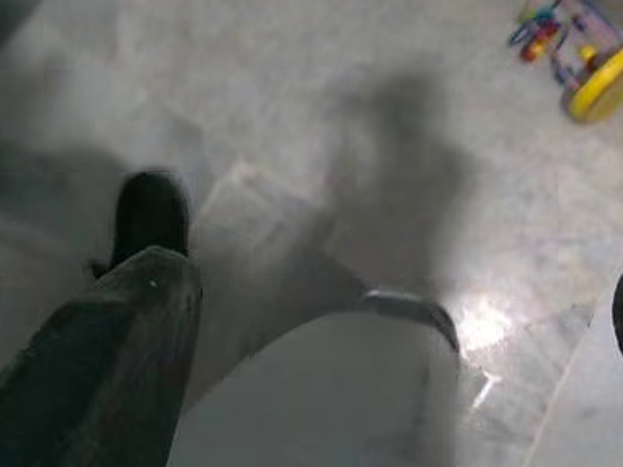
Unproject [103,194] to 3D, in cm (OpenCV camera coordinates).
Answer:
(-20.6, -3.9, 66.4)

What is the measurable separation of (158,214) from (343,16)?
25.7 centimetres

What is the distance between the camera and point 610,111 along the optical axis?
56.2 centimetres

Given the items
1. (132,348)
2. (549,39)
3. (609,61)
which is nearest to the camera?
(132,348)

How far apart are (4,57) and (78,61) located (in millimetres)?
81

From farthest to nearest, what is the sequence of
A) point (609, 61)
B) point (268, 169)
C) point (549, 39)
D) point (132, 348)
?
point (268, 169) > point (549, 39) > point (609, 61) > point (132, 348)

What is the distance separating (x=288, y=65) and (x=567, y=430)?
16.93 inches

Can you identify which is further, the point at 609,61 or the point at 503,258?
the point at 503,258

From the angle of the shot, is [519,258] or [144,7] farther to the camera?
[144,7]

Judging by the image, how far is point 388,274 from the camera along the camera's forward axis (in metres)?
0.611

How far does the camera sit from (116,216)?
65.7cm

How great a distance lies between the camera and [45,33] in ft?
2.223

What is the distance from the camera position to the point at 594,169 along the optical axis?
57.6 cm

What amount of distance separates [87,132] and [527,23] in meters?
0.436

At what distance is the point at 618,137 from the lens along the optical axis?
1.876 feet

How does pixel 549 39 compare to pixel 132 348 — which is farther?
pixel 549 39

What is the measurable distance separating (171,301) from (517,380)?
21.97 inches

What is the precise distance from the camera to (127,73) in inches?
26.01

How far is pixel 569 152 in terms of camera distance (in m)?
0.580

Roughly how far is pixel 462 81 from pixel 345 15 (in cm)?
12.8

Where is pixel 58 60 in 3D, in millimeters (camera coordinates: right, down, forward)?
(-253, -174, 675)

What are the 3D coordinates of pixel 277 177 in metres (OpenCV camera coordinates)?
(-0.032, -0.053, 0.631)

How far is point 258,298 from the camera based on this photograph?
0.634 meters
